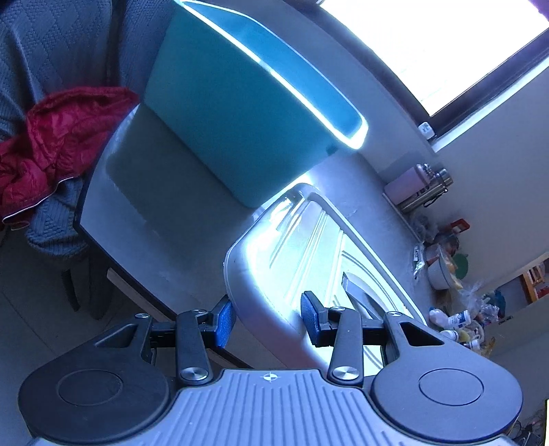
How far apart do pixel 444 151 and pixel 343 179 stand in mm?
366

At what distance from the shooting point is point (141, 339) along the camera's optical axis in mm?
71

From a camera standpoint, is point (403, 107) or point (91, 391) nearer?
point (91, 391)

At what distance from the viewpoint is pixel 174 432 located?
0.038m

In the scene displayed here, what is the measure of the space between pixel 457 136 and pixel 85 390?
94.2 centimetres

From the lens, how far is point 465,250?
778mm

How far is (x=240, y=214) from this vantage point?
0.371 meters

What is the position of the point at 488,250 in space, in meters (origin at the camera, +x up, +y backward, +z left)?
(-0.076, -0.737, -0.831)

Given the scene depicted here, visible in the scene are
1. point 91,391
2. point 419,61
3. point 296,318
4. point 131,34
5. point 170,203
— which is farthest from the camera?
point 419,61

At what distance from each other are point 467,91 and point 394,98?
0.312 metres

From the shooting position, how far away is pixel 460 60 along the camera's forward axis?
0.595 metres

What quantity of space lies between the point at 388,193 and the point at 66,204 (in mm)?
959

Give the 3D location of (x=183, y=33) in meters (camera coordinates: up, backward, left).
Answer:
(0.244, -0.233, 0.112)

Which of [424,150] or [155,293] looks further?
[424,150]

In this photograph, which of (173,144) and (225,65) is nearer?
(225,65)

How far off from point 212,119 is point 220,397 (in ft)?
1.068

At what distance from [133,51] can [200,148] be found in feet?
1.869

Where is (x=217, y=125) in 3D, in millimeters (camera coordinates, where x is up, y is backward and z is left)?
(139, -310, 74)

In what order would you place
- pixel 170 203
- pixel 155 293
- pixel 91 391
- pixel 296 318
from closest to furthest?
pixel 91 391 → pixel 296 318 → pixel 155 293 → pixel 170 203

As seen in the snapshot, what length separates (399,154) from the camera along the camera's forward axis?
2.394 ft

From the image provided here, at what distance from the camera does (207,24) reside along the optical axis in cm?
21.2

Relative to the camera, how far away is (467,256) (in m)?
0.783

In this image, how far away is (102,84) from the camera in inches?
21.37
